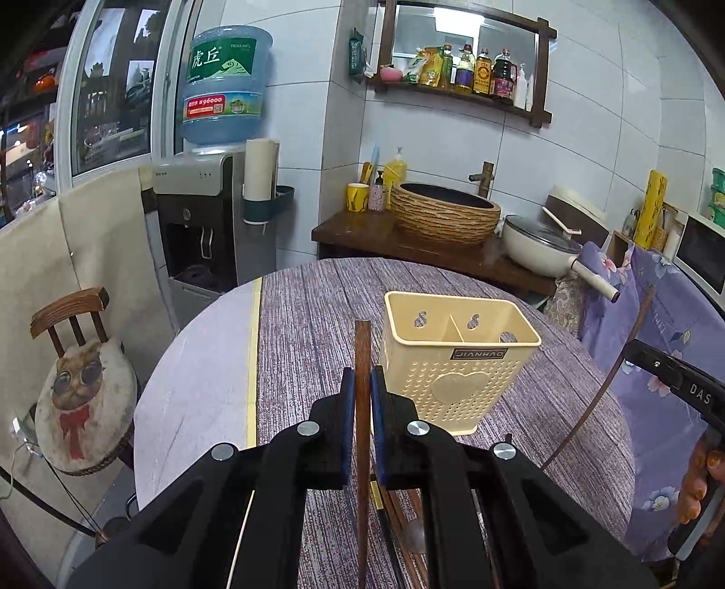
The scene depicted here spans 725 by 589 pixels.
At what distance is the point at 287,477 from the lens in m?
0.06

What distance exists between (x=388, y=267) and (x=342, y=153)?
553 millimetres

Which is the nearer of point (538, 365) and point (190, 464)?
point (190, 464)

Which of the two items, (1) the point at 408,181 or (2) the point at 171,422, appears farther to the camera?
(1) the point at 408,181

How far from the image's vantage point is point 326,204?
2.996ft

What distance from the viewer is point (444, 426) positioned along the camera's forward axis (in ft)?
0.93

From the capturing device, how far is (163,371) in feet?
1.02

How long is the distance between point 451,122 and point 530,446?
1.15 m

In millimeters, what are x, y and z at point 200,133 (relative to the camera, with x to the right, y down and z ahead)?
(-460, -483, 575)

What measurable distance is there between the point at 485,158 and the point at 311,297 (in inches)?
38.06

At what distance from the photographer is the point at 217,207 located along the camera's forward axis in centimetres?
62.9

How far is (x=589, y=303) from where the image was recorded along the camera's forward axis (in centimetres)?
65.0

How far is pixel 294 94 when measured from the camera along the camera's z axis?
67.0 cm

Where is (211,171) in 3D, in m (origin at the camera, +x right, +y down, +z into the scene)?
(-0.384, -0.337, 0.568)

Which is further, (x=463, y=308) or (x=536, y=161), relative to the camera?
(x=536, y=161)

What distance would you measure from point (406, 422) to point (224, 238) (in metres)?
0.76

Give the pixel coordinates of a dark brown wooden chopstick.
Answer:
(362, 363)

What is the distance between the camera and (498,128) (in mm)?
882
